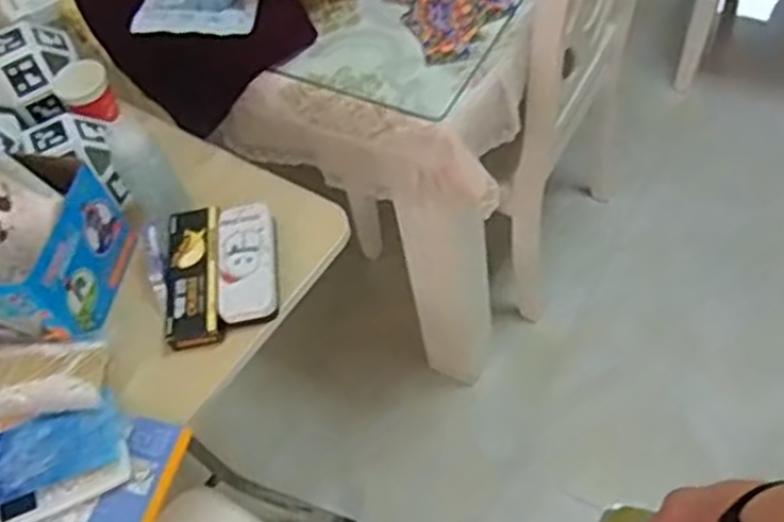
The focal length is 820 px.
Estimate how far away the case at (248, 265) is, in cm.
98.8
